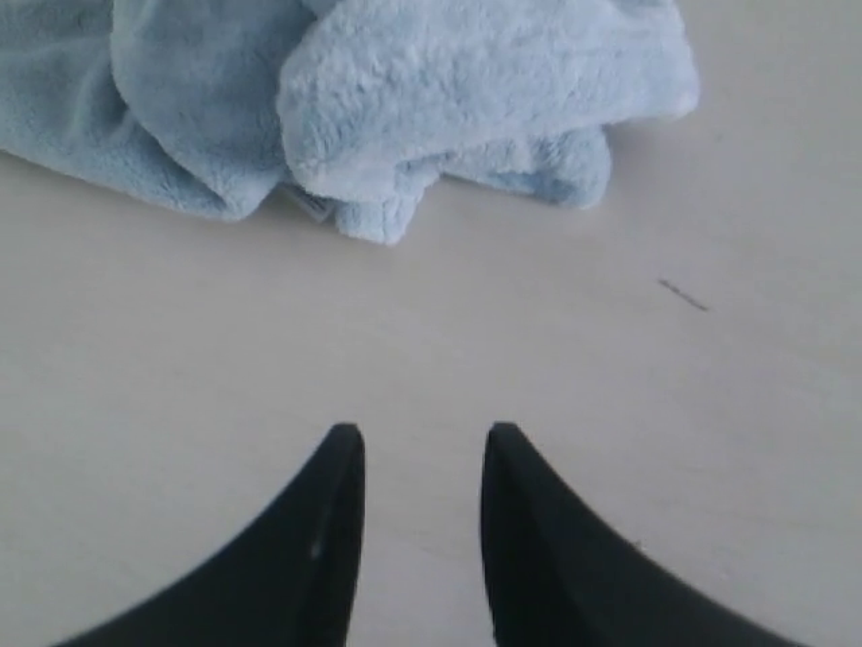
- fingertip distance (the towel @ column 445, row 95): 9 cm
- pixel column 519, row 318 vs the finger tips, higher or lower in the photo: higher
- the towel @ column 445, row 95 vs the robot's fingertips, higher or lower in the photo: higher
